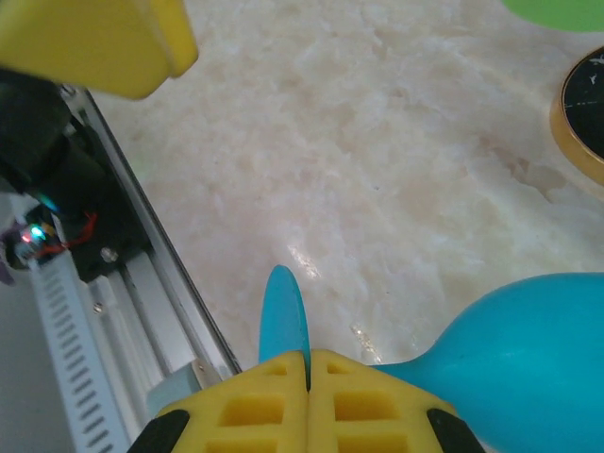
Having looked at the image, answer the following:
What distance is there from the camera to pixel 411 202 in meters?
0.309

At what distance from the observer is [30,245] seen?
360 mm

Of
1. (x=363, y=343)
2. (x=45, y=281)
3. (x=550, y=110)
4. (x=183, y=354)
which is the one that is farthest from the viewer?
(x=45, y=281)

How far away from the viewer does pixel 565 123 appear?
0.291 meters

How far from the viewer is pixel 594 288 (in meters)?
0.130

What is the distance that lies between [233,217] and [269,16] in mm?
286

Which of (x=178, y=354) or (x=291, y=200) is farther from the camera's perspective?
(x=291, y=200)

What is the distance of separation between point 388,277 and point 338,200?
0.082 m

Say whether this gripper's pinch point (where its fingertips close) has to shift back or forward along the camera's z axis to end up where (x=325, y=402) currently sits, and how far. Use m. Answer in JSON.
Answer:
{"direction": "back", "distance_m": 0.027}

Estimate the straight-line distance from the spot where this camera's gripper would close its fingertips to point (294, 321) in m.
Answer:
0.015

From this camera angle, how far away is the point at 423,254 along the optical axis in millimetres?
287

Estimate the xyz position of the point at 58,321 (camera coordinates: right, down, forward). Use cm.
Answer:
(-22.0, 8.2, 33.1)

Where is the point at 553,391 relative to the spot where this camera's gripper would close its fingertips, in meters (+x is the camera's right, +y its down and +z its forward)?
(0.076, 0.014, 0.018)

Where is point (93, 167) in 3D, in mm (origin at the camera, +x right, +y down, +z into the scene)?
(-200, -61, 354)

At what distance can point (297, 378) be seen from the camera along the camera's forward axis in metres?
0.075

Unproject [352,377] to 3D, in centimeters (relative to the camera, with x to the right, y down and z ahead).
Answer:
(1.0, 3.0, 7.6)

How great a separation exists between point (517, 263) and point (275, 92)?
28.6 centimetres

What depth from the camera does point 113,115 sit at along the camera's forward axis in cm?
44.3

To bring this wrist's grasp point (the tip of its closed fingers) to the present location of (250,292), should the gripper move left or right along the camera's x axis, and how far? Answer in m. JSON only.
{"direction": "left", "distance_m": 0.043}

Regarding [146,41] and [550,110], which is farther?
[550,110]

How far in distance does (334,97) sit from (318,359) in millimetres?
340

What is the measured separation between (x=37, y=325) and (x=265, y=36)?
394 mm

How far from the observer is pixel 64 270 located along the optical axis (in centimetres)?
35.6

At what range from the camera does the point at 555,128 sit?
0.304m

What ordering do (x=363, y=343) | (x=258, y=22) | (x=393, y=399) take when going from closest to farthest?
(x=393, y=399)
(x=363, y=343)
(x=258, y=22)

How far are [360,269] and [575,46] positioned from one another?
0.965 feet

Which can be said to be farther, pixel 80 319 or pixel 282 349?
pixel 80 319
